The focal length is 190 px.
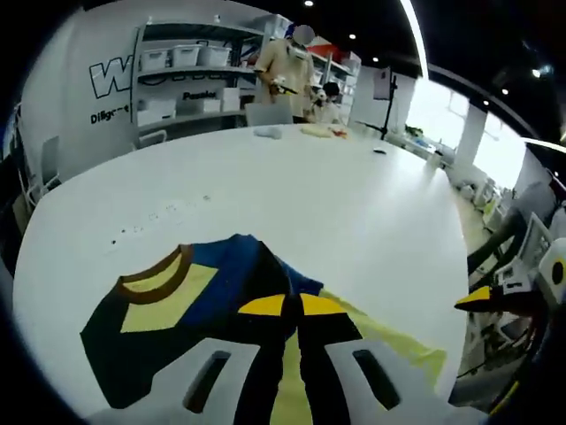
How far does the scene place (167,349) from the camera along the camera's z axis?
134 mm

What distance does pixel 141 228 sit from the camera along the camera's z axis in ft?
0.906

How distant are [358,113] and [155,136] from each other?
439.7cm

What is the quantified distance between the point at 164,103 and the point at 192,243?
6.751 feet

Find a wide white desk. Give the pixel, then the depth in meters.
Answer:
(291, 190), 0.459 meters

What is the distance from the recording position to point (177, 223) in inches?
12.12

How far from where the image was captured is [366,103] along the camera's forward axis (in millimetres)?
3752

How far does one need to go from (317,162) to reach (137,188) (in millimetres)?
587

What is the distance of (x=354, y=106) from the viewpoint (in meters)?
4.005

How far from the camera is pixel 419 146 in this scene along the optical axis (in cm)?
229.0

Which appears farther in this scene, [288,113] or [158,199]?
[288,113]

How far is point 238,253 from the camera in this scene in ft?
0.876

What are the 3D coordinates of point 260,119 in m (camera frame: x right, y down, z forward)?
(-0.176, -0.611, 1.116)

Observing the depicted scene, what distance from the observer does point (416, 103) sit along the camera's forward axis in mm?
3462

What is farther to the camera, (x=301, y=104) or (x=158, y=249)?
(x=301, y=104)

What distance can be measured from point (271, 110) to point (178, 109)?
63.23 inches

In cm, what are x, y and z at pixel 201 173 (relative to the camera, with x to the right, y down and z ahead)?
(-23.7, -10.6, 47.2)

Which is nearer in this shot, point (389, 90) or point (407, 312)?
point (407, 312)
